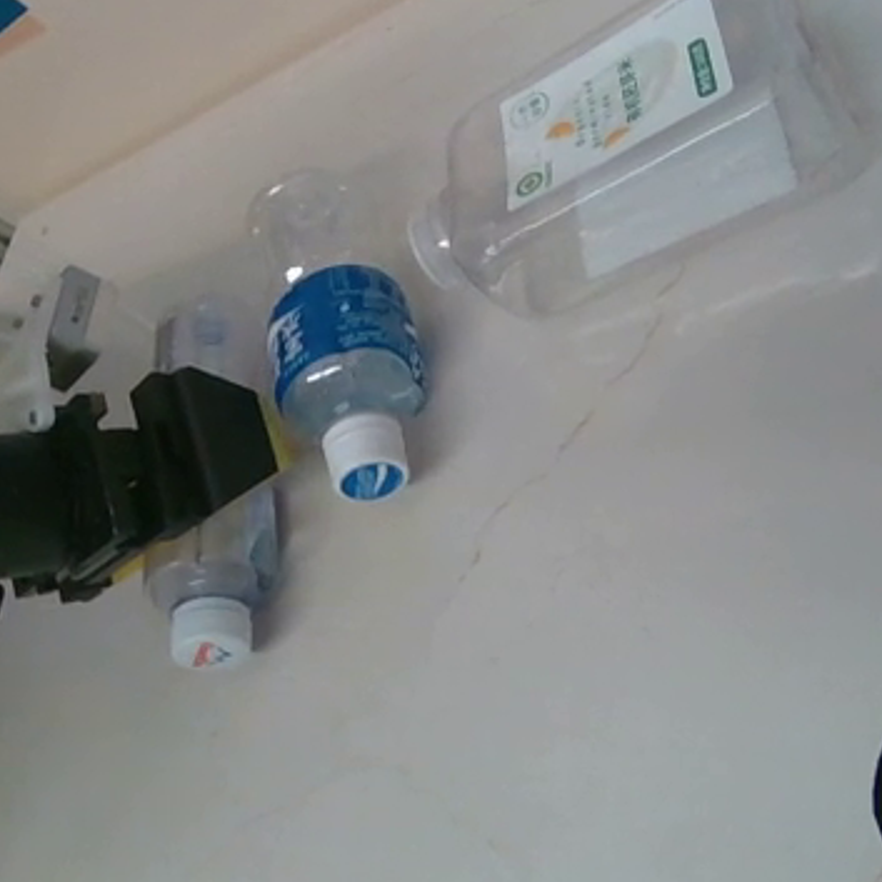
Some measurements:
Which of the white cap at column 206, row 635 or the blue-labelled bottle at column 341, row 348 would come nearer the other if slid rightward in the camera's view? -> the white cap
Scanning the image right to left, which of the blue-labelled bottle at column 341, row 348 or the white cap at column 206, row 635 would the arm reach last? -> the white cap
